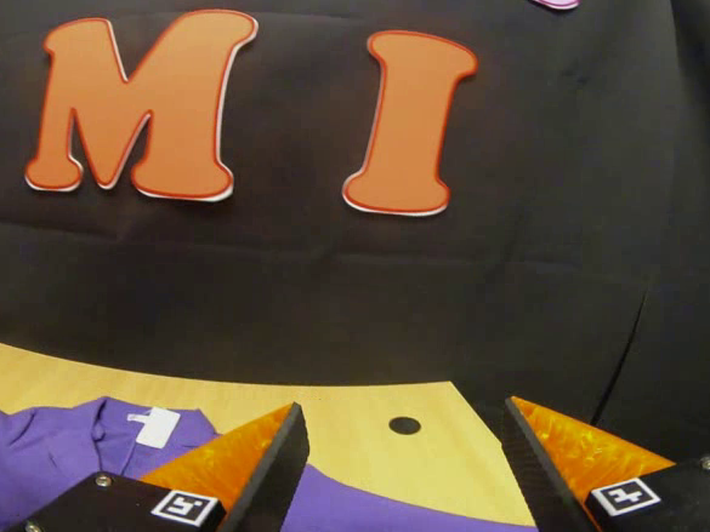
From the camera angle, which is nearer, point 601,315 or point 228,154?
point 228,154

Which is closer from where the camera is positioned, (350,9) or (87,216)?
(350,9)

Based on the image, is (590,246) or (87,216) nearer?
(87,216)

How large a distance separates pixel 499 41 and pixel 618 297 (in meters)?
0.608

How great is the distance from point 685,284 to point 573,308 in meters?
0.264

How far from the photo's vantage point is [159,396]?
1.877 ft

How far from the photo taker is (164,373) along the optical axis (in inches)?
24.72

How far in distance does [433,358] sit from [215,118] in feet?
1.879

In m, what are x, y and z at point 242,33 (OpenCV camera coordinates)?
(-0.159, -0.345, 0.411)

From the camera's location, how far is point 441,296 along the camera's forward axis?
2.051 feet

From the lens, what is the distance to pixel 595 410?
75.9cm

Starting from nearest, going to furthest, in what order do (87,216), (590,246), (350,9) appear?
1. (350,9)
2. (87,216)
3. (590,246)

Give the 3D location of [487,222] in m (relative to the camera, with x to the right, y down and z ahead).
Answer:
(0.207, -0.077, 0.579)

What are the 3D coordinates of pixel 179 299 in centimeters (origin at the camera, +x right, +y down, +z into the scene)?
(-27.9, 6.3, 56.8)

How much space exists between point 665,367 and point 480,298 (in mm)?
476

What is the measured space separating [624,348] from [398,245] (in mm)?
618

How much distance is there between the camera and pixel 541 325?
677mm

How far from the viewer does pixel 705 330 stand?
52.7 centimetres

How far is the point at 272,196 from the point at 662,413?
0.913 m

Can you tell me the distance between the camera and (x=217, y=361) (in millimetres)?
628

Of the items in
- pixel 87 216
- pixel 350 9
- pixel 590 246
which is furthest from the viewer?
pixel 590 246

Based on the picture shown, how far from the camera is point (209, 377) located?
2.109ft

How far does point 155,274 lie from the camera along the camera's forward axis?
54.3cm
